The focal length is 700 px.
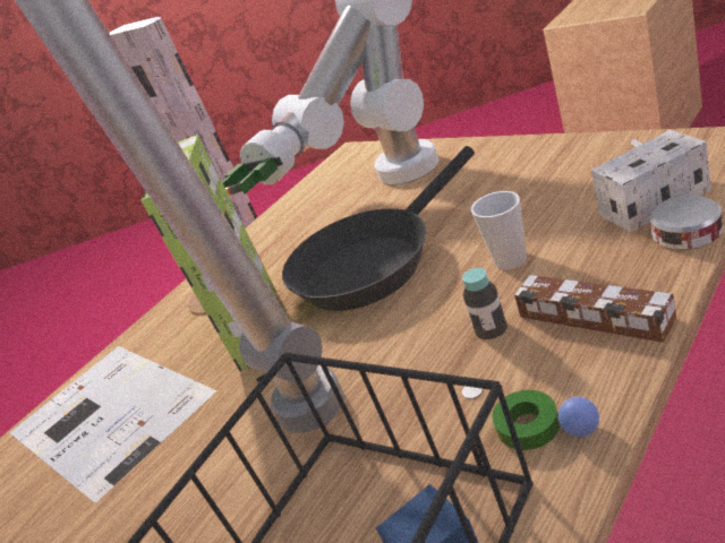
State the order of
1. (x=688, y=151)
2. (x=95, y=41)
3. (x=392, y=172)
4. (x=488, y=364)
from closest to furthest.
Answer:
1. (x=95, y=41)
2. (x=488, y=364)
3. (x=688, y=151)
4. (x=392, y=172)

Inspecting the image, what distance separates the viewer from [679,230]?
0.879 metres

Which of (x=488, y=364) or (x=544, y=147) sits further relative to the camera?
(x=544, y=147)

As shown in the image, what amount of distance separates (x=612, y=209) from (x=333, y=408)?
48.0 centimetres

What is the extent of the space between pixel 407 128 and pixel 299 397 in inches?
24.81

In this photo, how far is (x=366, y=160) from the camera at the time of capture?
1.499 meters

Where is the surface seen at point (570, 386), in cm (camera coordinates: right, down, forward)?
(22.9, 12.7, 77.2)

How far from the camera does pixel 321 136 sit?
1281 millimetres

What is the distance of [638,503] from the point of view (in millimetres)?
1570

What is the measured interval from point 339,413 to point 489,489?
23.3 centimetres

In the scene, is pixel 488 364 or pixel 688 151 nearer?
pixel 488 364

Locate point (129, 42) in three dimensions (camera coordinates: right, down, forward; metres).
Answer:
(-0.699, -0.688, 2.100)

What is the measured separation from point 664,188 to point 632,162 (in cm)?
5.5

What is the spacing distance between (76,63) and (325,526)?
50.7 cm

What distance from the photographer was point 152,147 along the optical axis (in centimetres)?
65.8

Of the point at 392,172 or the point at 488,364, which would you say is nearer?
the point at 488,364

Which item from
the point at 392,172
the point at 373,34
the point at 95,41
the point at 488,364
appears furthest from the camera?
the point at 392,172

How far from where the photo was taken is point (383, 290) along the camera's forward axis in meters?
1.021

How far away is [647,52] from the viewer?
2.455 metres

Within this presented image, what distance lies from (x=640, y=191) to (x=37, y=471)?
0.915 m

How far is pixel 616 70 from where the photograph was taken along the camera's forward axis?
8.389 ft

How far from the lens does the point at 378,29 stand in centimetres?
122.9

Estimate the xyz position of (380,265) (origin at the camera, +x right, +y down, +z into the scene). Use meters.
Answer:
(0.028, -0.010, 1.114)
